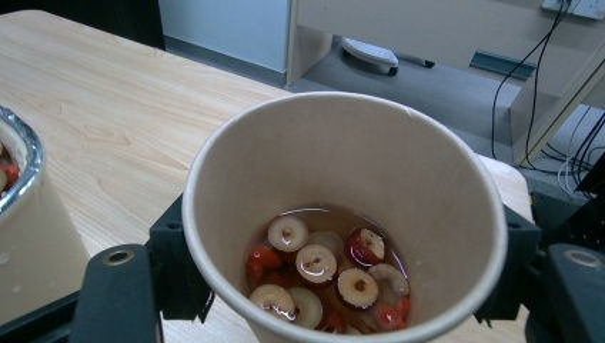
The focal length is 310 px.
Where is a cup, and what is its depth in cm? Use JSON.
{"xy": [341, 149], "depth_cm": 11.7}
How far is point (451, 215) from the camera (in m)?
0.09
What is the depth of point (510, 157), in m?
1.43
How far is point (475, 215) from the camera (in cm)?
7.6
